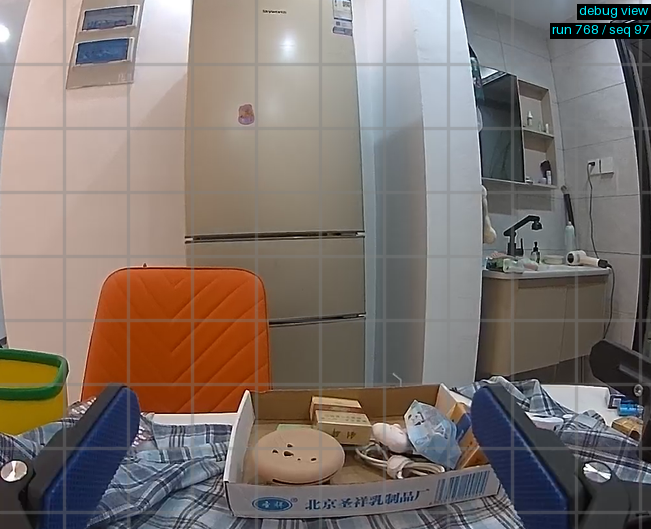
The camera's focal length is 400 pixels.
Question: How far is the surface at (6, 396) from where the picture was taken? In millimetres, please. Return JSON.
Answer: {"answer_mm": 288}

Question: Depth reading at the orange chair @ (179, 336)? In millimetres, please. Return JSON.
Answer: {"answer_mm": 671}

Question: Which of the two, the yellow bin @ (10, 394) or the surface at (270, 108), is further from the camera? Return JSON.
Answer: {"answer": "surface at (270, 108)"}

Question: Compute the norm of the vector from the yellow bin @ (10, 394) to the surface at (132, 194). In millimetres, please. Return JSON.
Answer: {"answer_mm": 1351}

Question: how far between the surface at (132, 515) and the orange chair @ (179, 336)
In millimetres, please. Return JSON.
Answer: {"answer_mm": 452}

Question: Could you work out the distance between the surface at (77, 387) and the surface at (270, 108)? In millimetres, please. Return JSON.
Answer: {"answer_mm": 1422}

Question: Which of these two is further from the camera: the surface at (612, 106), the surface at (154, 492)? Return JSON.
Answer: {"answer": "surface at (612, 106)"}

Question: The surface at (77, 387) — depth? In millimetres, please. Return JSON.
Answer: {"answer_mm": 1468}

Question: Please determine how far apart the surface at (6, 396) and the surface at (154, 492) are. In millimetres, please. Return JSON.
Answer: {"answer_mm": 185}

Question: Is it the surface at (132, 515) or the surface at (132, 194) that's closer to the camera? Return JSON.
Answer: {"answer": "surface at (132, 515)"}

